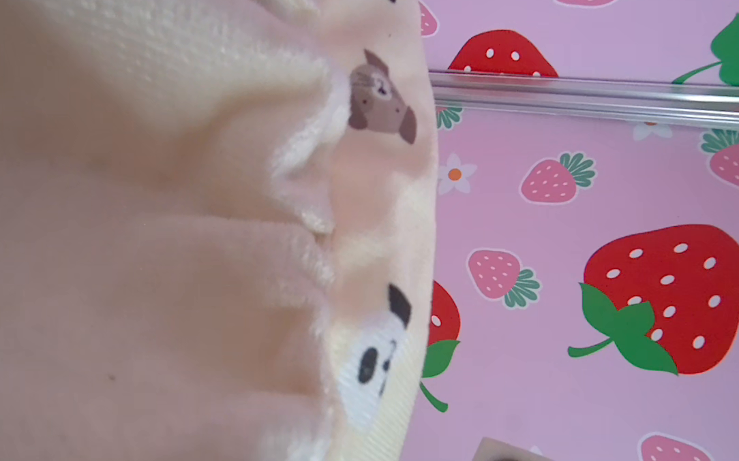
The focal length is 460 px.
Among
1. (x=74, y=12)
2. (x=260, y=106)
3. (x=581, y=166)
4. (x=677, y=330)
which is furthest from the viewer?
(x=581, y=166)

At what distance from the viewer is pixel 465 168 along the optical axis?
2.318ft

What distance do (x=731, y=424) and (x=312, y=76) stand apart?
0.647 metres

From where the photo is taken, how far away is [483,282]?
64.6 cm

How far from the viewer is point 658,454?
55.0cm

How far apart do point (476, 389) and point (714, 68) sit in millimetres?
448

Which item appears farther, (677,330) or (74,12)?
(677,330)

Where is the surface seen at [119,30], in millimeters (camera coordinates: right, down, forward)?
(-41, -30, 71)

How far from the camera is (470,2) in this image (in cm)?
60.7

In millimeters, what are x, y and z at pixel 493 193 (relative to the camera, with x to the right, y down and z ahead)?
(167, -44, 687)

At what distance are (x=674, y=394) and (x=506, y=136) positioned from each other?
365 millimetres

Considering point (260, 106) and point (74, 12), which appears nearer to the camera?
point (74, 12)

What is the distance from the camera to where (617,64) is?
0.644 metres

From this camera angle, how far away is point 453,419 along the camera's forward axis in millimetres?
592

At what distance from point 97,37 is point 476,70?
27.24 inches

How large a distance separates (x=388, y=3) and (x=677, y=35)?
0.522 metres

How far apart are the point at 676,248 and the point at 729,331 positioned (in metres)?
0.101

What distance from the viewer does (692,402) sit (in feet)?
1.847

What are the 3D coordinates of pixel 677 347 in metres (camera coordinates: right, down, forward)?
(0.349, 0.131, 0.585)

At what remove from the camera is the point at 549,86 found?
69.0 cm

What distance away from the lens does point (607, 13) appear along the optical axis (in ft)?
1.909

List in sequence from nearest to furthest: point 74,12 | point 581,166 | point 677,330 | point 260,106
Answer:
point 74,12 < point 260,106 < point 677,330 < point 581,166

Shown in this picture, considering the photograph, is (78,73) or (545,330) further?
(545,330)
